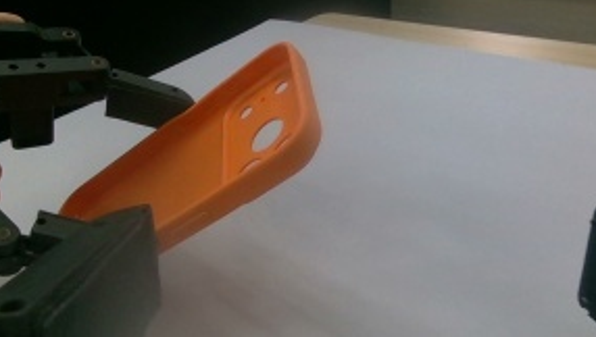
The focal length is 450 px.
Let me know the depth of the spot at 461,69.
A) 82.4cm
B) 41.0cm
B
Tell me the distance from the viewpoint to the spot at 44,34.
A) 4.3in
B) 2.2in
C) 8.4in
C
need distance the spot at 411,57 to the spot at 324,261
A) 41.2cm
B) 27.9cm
B
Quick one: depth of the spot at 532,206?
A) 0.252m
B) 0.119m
A
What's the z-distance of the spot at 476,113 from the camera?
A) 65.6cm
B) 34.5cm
B
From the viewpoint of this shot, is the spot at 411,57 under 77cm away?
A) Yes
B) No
A
